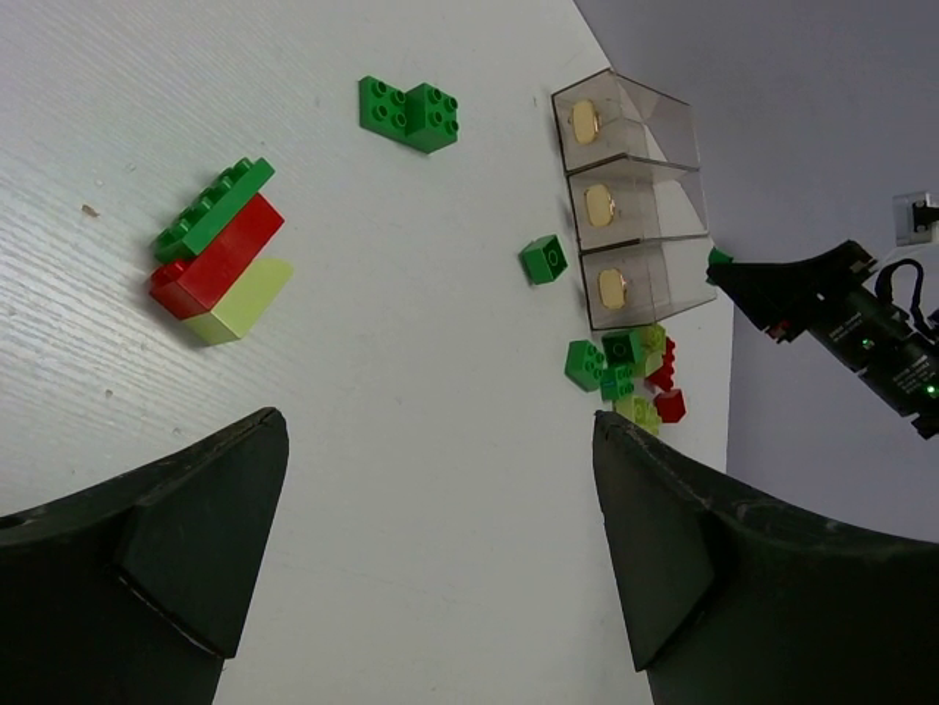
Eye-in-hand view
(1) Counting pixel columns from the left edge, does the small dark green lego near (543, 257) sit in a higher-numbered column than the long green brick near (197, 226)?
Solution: Yes.
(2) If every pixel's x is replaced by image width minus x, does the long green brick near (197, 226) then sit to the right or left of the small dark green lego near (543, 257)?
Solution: Right.
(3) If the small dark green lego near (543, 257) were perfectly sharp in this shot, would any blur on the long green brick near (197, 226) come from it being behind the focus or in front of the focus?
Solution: In front of the focus.
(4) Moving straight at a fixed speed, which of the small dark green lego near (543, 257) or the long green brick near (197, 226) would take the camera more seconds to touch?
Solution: The small dark green lego.
